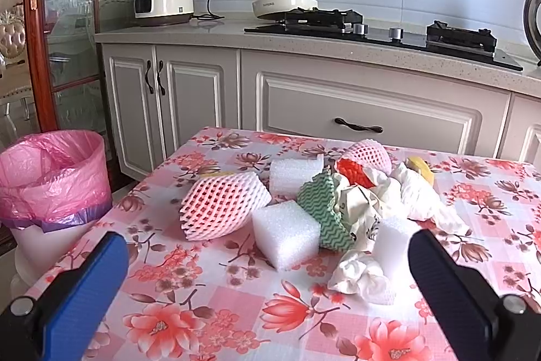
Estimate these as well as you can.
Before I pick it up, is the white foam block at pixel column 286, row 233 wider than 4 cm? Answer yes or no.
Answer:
yes
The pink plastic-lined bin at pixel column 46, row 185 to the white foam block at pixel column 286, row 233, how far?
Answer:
About 33.9 cm.
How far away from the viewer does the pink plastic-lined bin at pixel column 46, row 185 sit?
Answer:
Its depth is about 40.0 cm.
